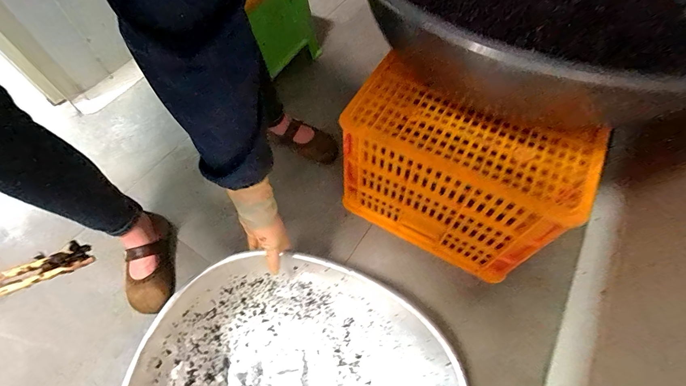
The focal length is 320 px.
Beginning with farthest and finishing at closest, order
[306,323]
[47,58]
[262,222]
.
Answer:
[47,58] → [306,323] → [262,222]

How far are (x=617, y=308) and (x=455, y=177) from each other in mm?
415

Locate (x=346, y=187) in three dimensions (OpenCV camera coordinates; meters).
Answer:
(0.008, -0.013, 0.743)

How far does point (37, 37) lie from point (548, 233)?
1.328 meters

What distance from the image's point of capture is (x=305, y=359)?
0.575m

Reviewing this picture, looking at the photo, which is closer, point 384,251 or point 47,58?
point 384,251

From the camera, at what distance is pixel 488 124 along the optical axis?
545 mm

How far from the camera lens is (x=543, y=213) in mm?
455

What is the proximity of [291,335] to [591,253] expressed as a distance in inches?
25.51

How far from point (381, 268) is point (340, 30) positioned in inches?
41.76

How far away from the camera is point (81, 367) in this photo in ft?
2.186

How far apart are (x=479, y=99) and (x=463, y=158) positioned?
0.128 m

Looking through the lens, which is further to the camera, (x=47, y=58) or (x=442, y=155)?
(x=47, y=58)

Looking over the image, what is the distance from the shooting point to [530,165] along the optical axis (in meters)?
0.496

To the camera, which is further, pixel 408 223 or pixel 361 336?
pixel 408 223

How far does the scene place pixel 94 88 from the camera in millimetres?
1035

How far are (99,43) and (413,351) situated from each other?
123.5 cm

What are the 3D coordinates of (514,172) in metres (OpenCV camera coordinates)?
(0.263, -0.031, 0.491)

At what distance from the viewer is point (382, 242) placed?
77.2 cm

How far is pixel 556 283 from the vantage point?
2.301 ft

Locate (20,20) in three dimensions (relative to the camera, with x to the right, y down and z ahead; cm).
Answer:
(-86.4, -46.2, 85.6)

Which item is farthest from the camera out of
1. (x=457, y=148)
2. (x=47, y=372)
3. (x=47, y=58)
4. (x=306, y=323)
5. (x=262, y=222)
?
(x=47, y=58)

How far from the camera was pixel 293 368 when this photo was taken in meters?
0.572
